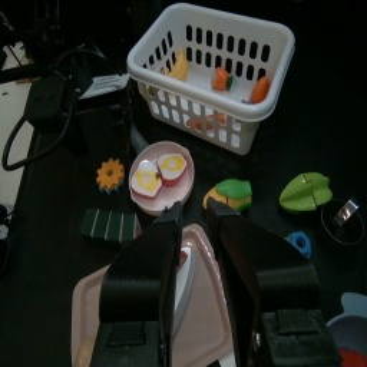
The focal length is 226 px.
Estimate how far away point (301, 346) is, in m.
0.065
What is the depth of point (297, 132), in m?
0.471
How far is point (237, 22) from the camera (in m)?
0.481
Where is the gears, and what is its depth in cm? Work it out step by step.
Pixel: (111, 175)
Edges: (96, 175), (124, 175)
Span in the image = 124 − 96 = 28 px
Physical span ≈ 5.5 cm
Depth = focal length × physical span / span in the image = 226 × 5.5 / 28 = 44.4 cm
